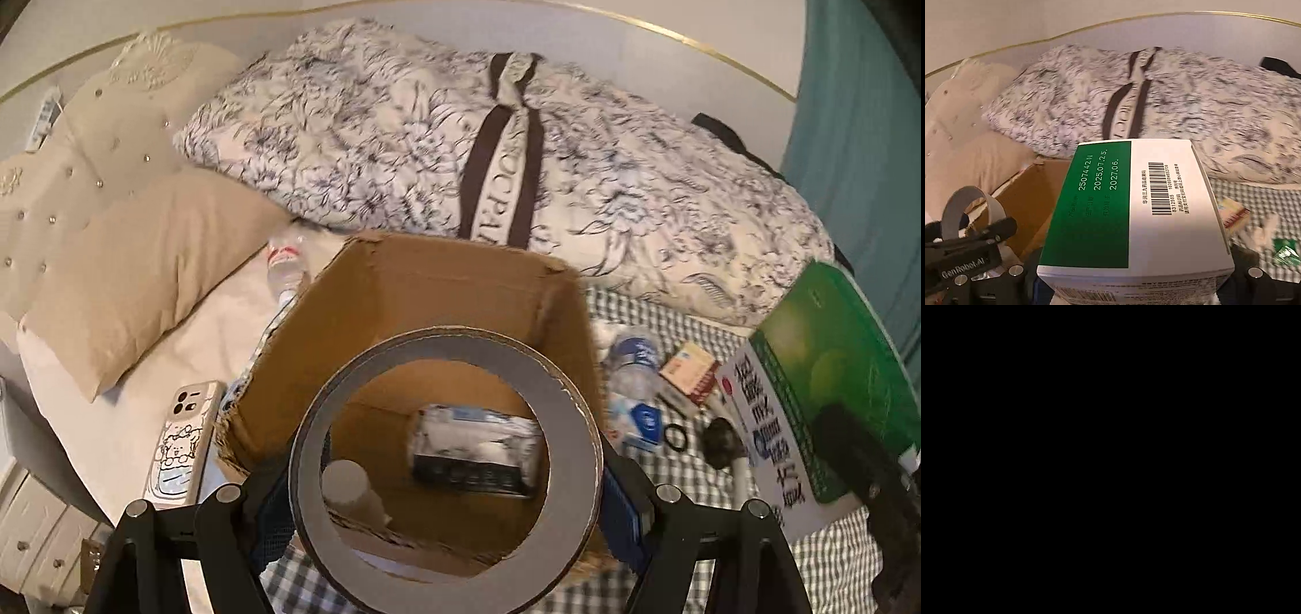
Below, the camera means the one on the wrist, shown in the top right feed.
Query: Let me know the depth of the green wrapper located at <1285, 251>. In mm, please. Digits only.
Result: 250
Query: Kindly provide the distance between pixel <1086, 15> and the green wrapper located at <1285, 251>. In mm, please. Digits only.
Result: 1723
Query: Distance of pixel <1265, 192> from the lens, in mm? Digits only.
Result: 426
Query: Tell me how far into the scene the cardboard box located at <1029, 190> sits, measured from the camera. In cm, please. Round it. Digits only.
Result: 44
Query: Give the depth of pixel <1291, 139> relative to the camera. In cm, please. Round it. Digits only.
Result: 43
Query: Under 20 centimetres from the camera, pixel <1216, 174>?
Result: nope
